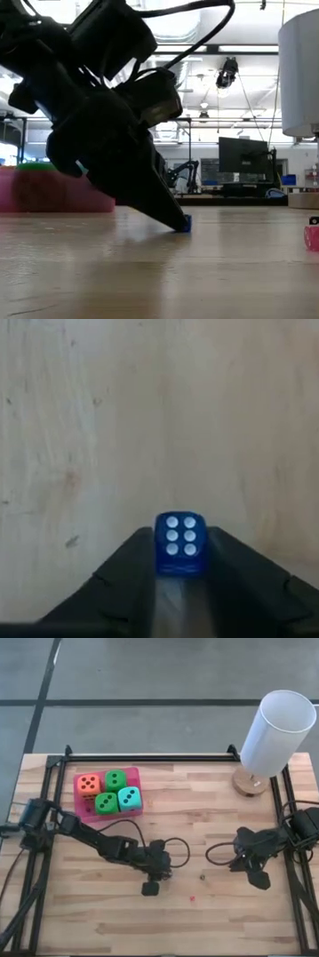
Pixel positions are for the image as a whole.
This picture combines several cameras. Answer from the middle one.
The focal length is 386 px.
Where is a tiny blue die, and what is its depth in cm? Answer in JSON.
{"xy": [181, 542], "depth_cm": 10.1}
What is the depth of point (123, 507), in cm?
11.4
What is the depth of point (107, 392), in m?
0.13
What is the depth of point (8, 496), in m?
0.11
